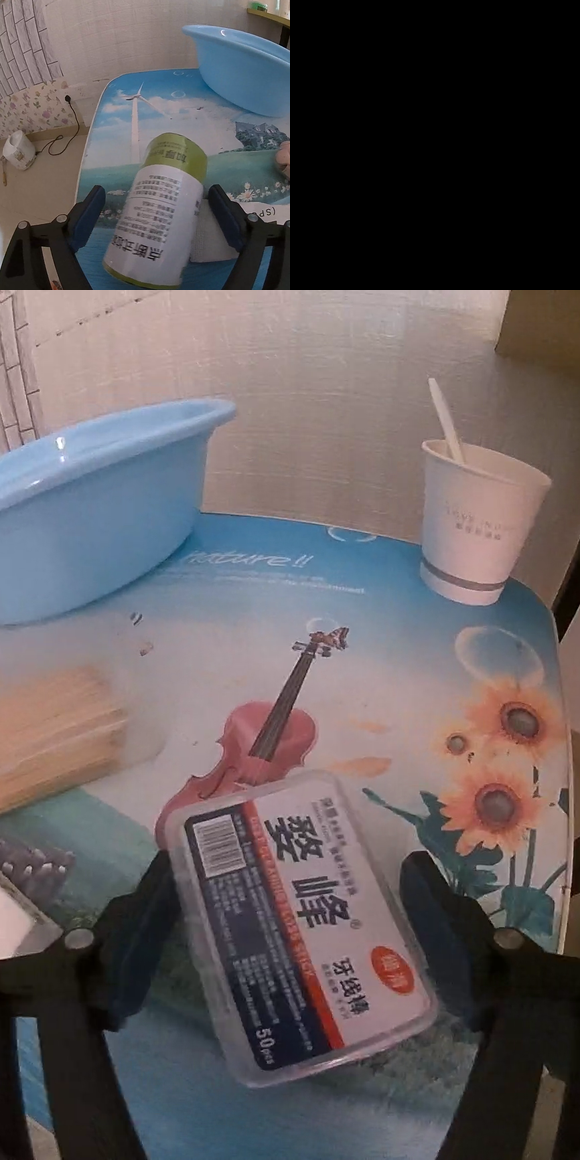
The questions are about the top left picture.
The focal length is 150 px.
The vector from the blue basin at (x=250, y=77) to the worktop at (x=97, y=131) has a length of 19 cm.
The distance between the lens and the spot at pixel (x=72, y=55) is 57 cm.
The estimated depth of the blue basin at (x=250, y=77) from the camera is 12 cm.
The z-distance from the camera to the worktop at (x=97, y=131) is 18 cm.
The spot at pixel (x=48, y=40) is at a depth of 48 cm.
